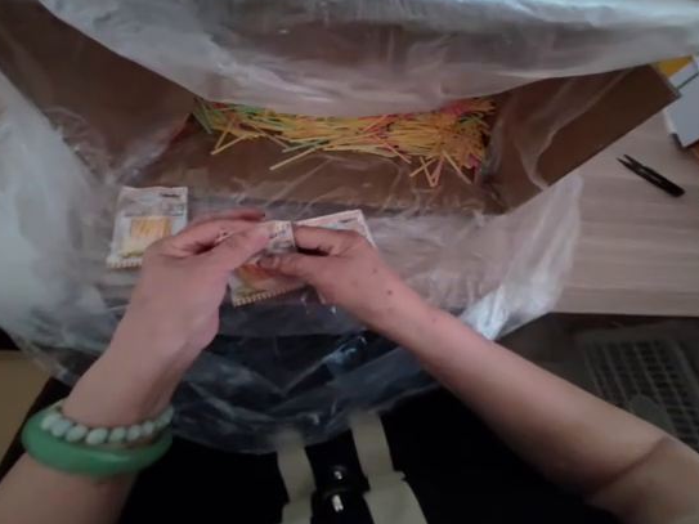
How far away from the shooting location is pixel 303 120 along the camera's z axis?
45.9 cm

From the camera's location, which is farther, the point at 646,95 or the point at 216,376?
the point at 216,376

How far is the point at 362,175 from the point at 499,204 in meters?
0.163

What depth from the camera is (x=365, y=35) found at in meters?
0.134

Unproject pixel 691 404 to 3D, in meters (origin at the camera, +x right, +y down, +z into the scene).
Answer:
(0.662, 0.353, 0.863)

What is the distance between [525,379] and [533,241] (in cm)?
17.2

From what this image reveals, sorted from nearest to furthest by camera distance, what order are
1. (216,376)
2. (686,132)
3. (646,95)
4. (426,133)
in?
(646,95) → (216,376) → (426,133) → (686,132)

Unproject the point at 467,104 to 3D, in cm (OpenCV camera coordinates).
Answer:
(14.9, -25.9, 45.1)

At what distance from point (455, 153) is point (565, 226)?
0.165 m

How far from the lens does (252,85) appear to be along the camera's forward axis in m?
0.157

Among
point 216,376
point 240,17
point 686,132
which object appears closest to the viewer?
point 240,17

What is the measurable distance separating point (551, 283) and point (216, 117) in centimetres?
43.4

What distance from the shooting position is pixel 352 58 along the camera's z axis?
0.147 m

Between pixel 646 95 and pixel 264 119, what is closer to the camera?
pixel 646 95

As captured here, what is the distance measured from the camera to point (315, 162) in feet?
1.399

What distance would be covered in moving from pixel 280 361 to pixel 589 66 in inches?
16.99

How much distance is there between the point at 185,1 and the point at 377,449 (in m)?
0.401

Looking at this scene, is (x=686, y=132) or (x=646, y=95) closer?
(x=646, y=95)

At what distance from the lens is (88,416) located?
0.833ft

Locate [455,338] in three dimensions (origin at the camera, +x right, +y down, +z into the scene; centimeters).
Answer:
(7.4, 6.6, 30.0)

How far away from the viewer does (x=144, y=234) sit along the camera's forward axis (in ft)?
1.258

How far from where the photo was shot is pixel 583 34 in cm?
14.8

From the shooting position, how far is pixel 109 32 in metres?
0.133
